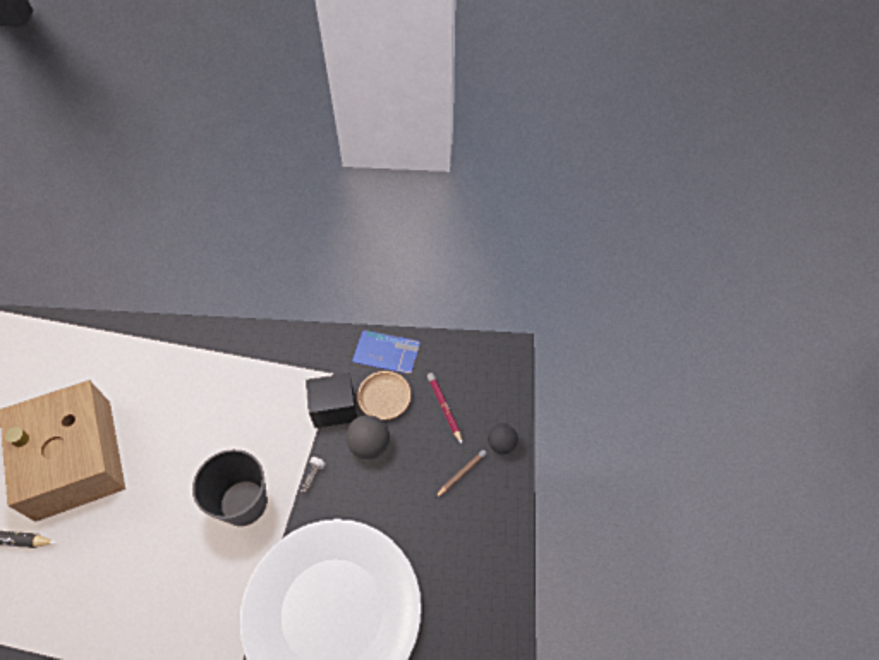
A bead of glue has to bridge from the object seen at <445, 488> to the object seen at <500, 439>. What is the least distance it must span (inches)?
0.4 inches
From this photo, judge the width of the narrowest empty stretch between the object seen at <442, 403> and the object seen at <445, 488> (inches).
1.0 inches
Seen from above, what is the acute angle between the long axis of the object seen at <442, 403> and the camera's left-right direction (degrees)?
67 deg
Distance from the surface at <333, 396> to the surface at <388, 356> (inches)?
4.8 inches
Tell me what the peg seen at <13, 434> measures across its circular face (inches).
0.8 inches
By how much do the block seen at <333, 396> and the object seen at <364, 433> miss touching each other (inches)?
0.4 inches
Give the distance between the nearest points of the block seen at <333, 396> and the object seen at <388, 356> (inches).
1.7 inches
